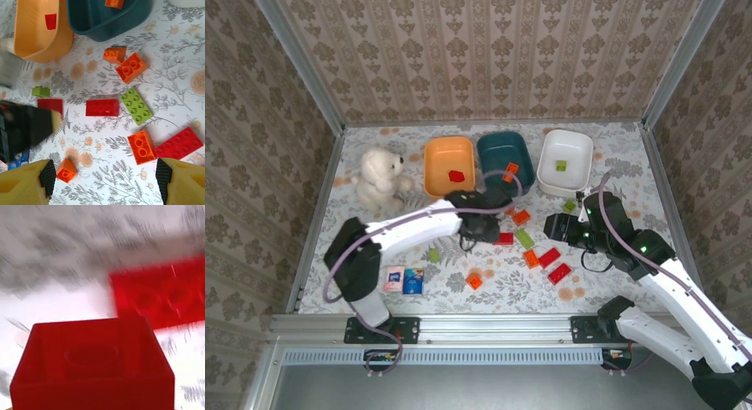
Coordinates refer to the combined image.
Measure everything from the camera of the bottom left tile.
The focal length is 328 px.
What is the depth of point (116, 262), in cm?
17.2
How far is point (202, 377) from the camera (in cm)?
18.7
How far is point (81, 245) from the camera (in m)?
0.169
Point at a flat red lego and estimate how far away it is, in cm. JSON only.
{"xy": [178, 290], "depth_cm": 15.6}
